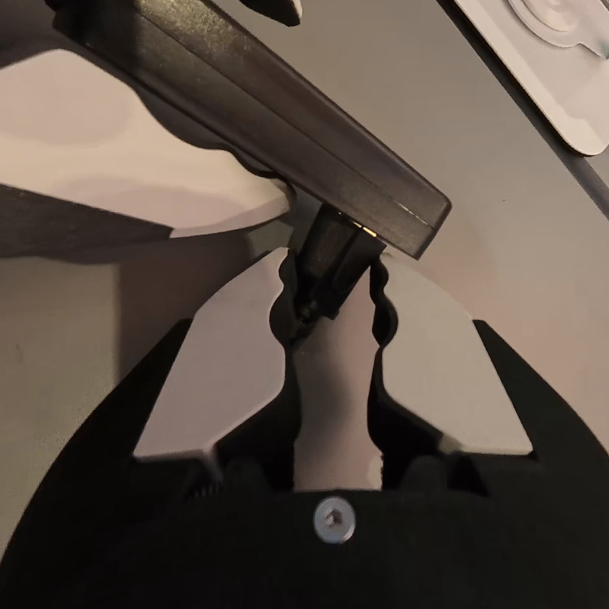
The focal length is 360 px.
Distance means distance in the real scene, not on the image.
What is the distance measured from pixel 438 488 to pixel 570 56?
1.100 feet

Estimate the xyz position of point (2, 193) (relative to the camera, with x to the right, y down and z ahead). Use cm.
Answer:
(-5.1, -2.0, 6.5)

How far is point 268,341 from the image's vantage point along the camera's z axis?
0.089 m

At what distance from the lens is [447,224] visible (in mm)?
182

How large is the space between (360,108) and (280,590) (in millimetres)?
195

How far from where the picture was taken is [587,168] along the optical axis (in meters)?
0.224

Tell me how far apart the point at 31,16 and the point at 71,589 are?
193mm

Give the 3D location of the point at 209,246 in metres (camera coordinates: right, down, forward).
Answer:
(-0.037, -0.025, 0.148)

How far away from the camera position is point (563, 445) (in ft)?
0.203

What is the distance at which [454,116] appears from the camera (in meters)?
0.197

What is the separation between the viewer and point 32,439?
126mm

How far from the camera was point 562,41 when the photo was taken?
0.749 ft

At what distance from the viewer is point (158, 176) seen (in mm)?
84

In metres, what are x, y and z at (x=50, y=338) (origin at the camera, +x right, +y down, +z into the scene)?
(-0.083, 0.009, 0.130)

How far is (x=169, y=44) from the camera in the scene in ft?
0.257

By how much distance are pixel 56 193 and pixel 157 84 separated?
0.034 meters

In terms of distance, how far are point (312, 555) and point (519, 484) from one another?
0.035 metres

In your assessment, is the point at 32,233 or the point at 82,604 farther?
the point at 32,233

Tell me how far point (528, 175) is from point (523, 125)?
3.7 centimetres
